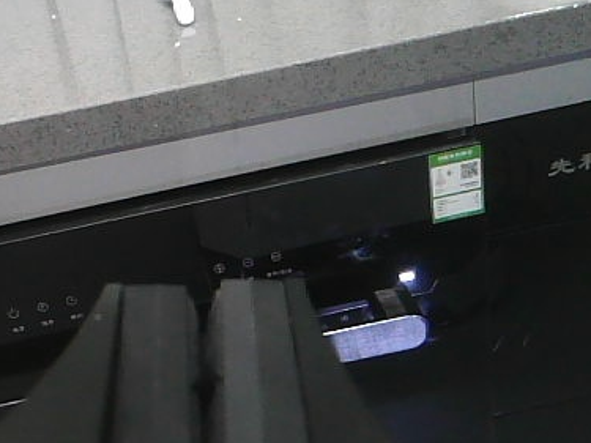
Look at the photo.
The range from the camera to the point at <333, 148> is 65.3 cm.
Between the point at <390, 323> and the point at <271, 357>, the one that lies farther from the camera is the point at <390, 323>.
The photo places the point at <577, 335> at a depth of 79.9 cm.
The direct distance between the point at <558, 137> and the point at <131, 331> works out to 64.3 cm.
